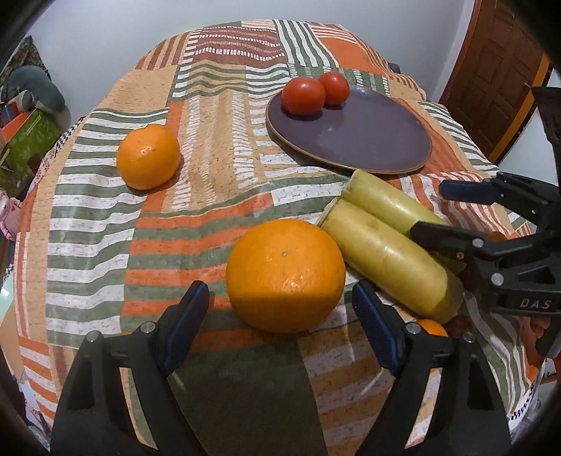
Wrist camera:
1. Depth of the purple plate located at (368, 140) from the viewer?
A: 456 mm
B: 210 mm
B
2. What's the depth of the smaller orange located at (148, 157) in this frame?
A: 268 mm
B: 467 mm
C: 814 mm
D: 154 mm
D
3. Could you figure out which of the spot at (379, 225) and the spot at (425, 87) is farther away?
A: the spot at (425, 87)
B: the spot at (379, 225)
A
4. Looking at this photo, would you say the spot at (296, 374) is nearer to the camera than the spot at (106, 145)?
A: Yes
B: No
A
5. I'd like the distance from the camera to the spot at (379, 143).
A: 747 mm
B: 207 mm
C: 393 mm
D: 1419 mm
B
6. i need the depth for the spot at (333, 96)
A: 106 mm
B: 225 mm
B
